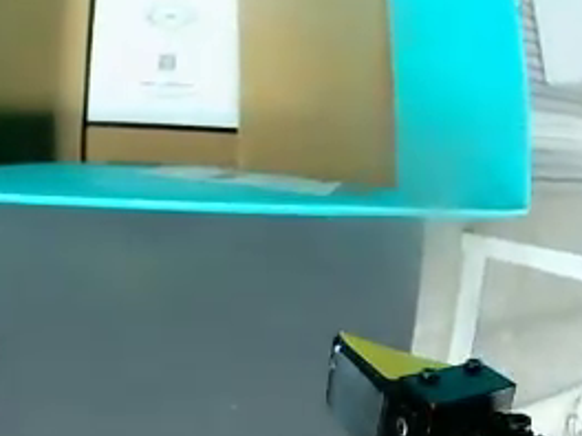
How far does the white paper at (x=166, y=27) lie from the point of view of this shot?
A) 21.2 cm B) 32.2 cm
B
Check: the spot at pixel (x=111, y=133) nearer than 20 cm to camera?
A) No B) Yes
A
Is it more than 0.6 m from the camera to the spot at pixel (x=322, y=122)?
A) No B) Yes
A
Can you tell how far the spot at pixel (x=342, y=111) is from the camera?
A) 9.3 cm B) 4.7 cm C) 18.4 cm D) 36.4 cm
D
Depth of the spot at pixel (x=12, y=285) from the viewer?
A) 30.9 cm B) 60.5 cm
A
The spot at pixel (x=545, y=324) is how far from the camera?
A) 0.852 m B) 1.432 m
B
